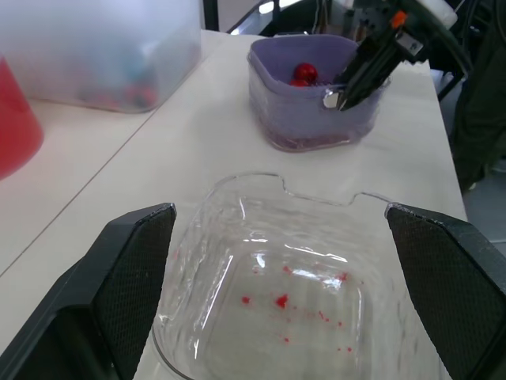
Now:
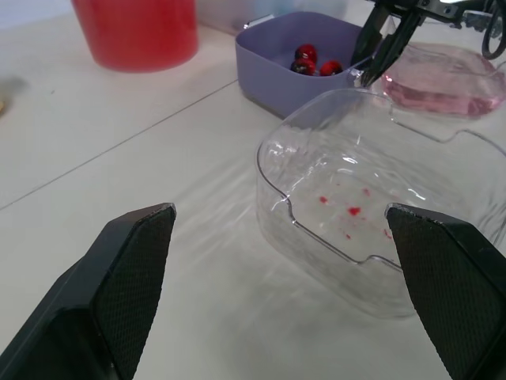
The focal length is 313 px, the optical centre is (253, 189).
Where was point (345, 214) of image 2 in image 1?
[274, 308]
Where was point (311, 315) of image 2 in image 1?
out of view
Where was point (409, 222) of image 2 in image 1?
on the gripper
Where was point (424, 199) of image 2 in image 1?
[344, 256]
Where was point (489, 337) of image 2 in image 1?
on the gripper
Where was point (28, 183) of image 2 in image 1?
out of view
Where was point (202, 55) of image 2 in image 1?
[52, 143]
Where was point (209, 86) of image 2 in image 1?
[70, 185]
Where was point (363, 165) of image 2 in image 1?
[273, 236]
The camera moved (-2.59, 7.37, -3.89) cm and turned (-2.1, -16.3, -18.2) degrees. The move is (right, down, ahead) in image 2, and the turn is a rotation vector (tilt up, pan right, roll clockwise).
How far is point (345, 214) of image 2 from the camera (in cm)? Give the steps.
Match in image 1: (274, 308)
Lens distortion: small
Without the rotation = (274, 308) rotated by (2.1, 16.3, 18.2) degrees = (326, 315)
Parallax in y = 315 − 214 = 101 px
Pixels from centre = 315 − 189 = 126 px
Depth = (focal length × move down − pixels from centre × move ahead) / parallax = (313 × 7.37 − 126 × (-3.89)) / 101 = (2306.81 − (-490.14)) / 101 = 2796.95 / 101 = 27.7 cm
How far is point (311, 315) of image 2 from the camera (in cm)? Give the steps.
Match in image 1: out of view, so can't triangulate
Depth ≈ 21.0 cm
